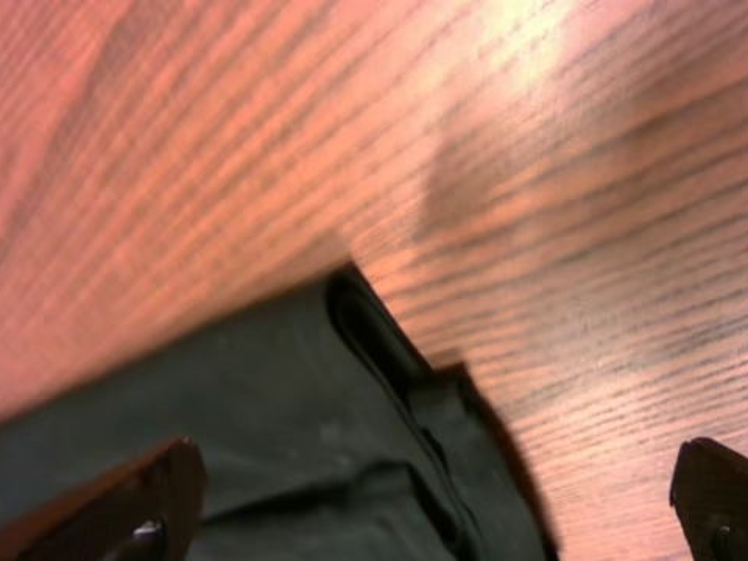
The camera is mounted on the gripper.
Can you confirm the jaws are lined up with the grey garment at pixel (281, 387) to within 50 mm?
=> nope
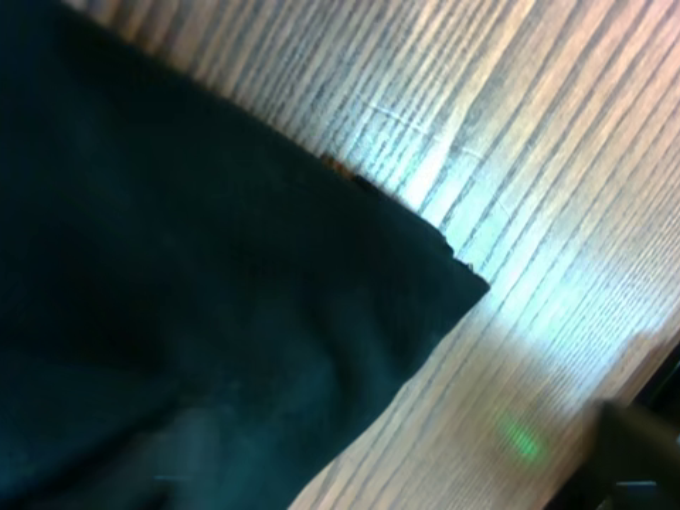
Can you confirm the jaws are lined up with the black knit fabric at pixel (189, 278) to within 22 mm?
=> nope
